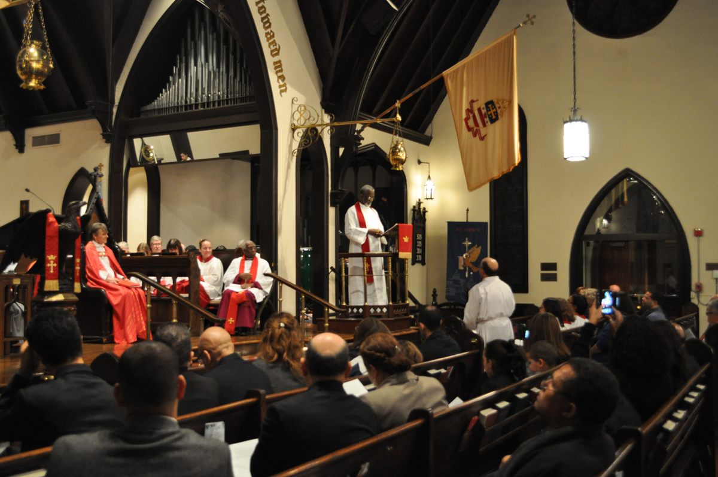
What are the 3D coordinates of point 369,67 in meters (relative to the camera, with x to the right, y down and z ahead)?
(0.16, -2.55, 9.41)

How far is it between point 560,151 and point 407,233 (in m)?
5.16

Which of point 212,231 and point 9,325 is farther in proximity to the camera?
point 212,231

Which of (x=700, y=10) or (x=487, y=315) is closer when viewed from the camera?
(x=487, y=315)

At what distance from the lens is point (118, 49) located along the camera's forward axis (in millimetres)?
9992

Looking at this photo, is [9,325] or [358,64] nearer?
[9,325]

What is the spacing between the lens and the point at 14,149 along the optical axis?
11.4 meters

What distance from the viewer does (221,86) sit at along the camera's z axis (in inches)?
373

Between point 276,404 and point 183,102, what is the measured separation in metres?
8.48

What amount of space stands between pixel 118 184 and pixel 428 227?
6016 mm

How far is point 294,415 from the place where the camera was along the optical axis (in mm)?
2184

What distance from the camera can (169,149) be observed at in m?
11.0

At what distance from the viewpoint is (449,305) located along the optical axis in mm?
12242

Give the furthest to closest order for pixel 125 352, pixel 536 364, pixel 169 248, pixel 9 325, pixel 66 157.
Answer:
pixel 66 157 > pixel 169 248 > pixel 9 325 > pixel 536 364 > pixel 125 352

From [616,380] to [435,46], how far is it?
1047cm

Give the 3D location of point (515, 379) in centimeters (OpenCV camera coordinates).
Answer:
(92, 83, 369)

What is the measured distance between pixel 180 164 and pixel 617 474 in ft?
37.8

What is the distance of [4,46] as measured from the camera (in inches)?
410

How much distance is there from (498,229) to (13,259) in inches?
349

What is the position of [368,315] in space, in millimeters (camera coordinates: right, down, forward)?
(126, 983, 8008)

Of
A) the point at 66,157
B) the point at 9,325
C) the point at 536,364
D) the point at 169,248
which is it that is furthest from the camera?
the point at 66,157

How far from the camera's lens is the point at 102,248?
6.64 metres

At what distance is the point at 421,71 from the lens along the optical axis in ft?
39.3
